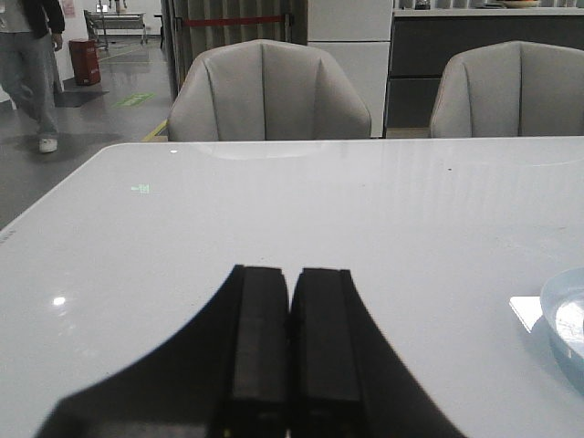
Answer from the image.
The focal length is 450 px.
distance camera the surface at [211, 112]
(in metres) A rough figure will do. roughly 1.08 metres
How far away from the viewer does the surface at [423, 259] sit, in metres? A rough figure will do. roughly 0.48 metres
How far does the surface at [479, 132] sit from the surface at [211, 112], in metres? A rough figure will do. roughly 0.64 metres
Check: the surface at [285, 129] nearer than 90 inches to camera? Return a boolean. true
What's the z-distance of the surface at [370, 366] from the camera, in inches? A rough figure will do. roughly 3 inches
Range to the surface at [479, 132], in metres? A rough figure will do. roughly 1.05 metres
